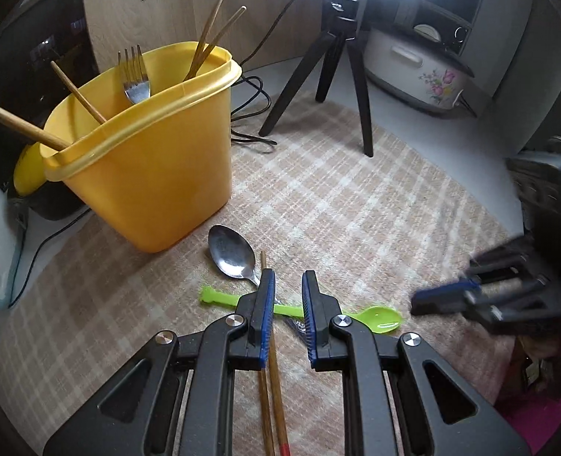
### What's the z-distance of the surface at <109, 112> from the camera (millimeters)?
About 134 mm.

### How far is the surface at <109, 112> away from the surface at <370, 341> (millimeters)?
Looks like 234 mm.

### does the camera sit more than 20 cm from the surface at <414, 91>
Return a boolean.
true

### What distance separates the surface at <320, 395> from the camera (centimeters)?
Depth: 14.9 cm.

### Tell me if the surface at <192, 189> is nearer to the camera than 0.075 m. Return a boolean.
false

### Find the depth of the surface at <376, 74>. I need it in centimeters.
The camera is 37.1 cm from the surface at <376, 74>.

